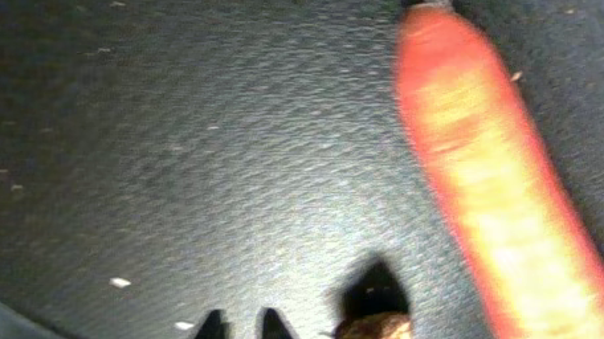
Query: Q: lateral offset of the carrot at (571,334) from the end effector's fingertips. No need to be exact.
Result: Something like 9cm to the right.
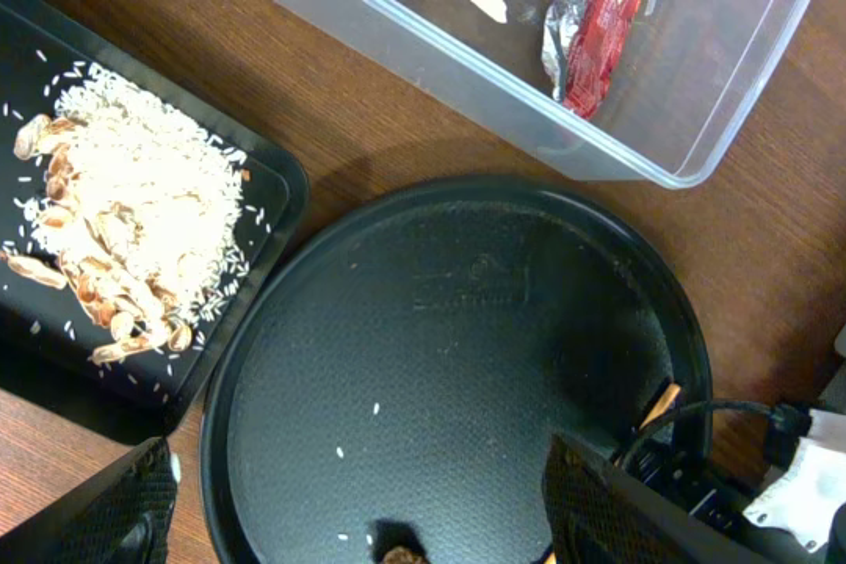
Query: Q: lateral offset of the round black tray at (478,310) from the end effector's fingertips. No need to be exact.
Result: Something like 8cm to the right.
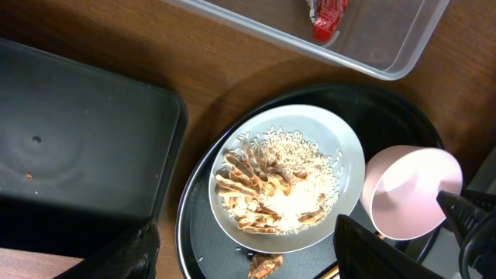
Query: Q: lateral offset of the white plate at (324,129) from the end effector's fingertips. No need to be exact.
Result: Something like 9cm to the right.
